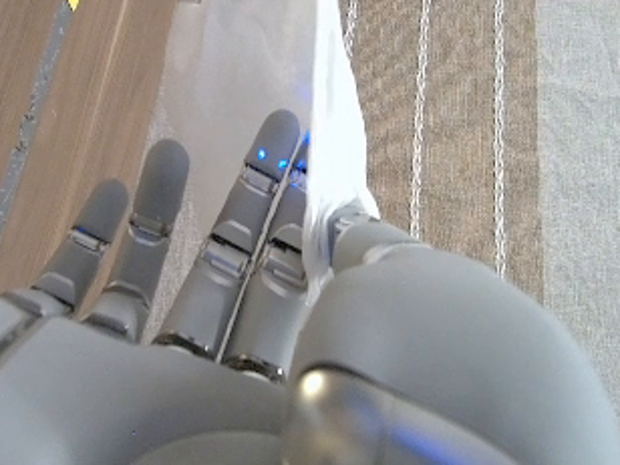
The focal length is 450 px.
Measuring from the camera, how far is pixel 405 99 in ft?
2.174

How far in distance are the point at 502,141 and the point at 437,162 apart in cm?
9.3

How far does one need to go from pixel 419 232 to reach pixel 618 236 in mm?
249

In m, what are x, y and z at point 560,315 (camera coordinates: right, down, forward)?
(0.299, 0.094, 0.600)

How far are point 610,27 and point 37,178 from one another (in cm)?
79.1

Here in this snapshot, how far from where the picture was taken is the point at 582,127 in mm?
675

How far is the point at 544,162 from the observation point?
656mm

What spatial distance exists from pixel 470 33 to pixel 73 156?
58.1 centimetres

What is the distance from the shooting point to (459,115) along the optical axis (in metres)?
0.663

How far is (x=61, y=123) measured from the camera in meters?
0.366

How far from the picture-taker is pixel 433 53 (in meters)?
0.688

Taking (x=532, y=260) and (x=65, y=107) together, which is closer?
(x=65, y=107)

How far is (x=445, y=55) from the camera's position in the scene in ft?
2.259

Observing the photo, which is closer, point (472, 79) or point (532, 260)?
point (532, 260)

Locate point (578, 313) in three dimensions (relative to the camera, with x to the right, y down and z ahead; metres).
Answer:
(0.321, 0.092, 0.603)

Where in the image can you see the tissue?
(304, 61)

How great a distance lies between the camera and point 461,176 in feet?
2.093
